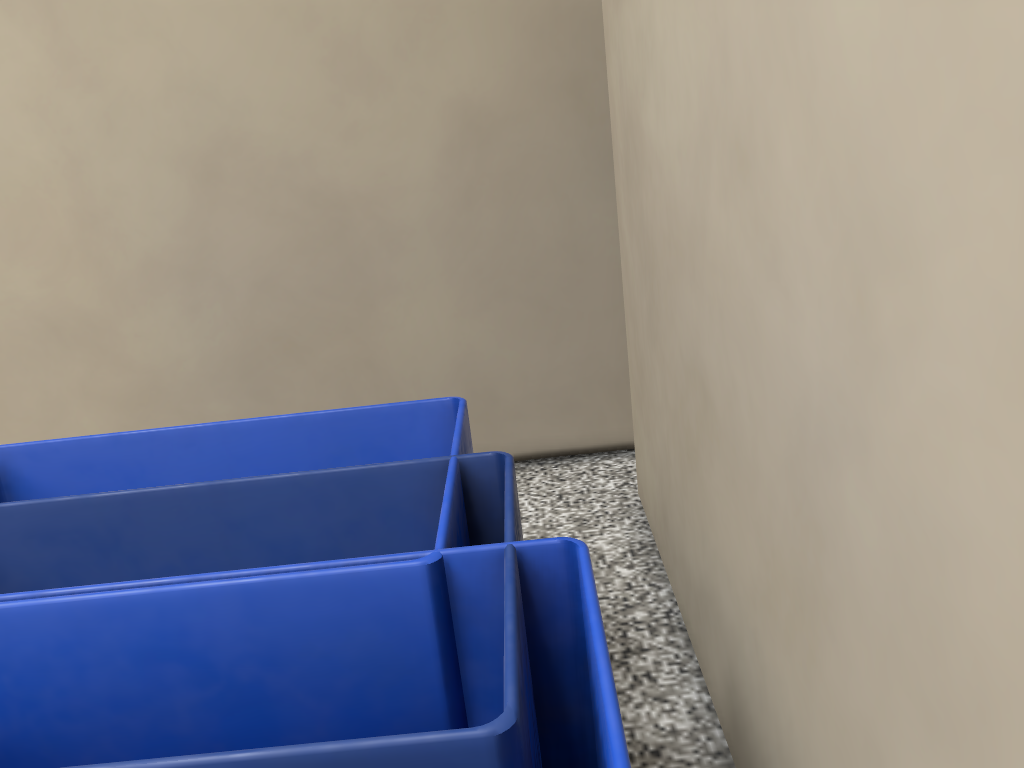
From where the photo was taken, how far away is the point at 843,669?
1.228 feet

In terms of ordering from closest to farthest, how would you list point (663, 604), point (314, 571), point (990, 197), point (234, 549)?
point (990, 197)
point (314, 571)
point (234, 549)
point (663, 604)

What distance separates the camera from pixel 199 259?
123.0cm

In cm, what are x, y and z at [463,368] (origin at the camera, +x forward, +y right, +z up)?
(127.9, -7.2, 2.3)

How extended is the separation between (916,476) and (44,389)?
1301 mm

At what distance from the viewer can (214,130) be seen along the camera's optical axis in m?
1.179

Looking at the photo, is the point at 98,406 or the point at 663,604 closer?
the point at 663,604

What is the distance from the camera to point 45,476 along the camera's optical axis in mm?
972

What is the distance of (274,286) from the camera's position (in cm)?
124.2

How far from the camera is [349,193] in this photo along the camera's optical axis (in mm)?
1205

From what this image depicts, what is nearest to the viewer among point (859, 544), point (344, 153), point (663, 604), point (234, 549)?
point (859, 544)

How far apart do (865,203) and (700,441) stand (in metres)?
0.370

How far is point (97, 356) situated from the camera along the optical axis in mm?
1270

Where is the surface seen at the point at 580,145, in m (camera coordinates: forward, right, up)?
(1.188, 0.094, 0.328)

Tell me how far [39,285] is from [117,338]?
12.8 centimetres

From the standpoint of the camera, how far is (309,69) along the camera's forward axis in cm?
115.7

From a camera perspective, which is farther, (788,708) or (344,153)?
(344,153)

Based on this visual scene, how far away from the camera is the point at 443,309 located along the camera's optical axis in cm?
125.3

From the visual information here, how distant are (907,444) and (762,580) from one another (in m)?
0.239

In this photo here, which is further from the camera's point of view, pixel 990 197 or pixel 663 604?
pixel 663 604

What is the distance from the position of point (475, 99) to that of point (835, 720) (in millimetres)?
965

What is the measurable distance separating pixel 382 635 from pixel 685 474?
0.289 metres

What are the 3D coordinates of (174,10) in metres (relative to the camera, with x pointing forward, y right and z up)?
(1.135, -0.444, 0.491)
